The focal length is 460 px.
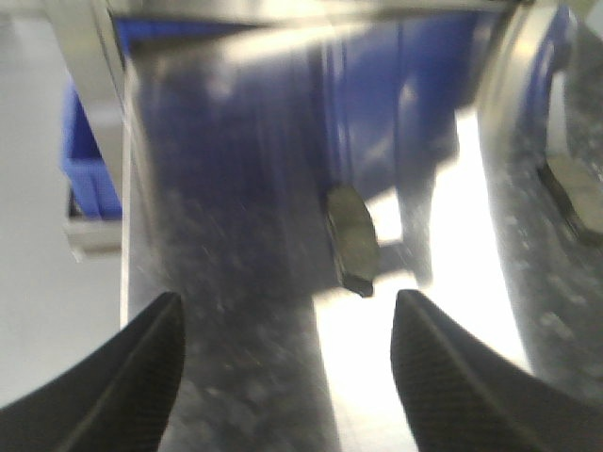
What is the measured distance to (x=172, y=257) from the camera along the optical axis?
0.381 m

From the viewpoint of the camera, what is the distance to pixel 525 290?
0.375 metres

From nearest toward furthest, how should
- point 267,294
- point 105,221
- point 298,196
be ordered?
1. point 267,294
2. point 298,196
3. point 105,221

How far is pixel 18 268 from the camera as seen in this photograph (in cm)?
108.4

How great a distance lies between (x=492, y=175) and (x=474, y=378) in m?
0.415

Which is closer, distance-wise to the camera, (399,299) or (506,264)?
(399,299)

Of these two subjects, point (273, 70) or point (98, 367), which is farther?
point (273, 70)

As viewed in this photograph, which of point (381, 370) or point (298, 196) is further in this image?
point (298, 196)

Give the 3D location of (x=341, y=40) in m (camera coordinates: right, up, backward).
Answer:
(0.068, 0.211, -0.600)

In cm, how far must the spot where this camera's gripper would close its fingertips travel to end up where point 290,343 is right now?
22.8

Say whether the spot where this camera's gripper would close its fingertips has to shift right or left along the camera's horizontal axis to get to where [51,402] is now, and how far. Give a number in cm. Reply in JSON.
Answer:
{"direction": "left", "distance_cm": 3.5}

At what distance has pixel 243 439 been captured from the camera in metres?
0.298

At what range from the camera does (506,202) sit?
1.421ft

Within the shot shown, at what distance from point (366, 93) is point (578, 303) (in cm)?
29.5

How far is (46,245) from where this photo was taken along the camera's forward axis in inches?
44.13

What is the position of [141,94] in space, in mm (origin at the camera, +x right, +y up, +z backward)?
(-161, 122, -515)

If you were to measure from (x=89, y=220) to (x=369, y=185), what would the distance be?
2.437 ft

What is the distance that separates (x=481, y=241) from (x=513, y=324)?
7.6 centimetres

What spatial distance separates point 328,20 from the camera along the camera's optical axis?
0.627 m

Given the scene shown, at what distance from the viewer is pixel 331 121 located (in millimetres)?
497

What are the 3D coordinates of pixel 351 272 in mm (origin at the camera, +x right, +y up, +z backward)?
(49, -52, -365)

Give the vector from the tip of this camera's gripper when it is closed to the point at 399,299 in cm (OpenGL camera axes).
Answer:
(2.8, 0.6, 0.2)

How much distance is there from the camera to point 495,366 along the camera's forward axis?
84 millimetres

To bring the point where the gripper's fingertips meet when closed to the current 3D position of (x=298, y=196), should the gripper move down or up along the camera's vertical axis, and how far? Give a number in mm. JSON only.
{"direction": "up", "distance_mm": 39}

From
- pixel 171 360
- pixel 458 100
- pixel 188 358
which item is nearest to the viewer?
pixel 171 360

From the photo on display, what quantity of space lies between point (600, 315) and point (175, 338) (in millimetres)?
374

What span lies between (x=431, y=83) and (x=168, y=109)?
0.303m
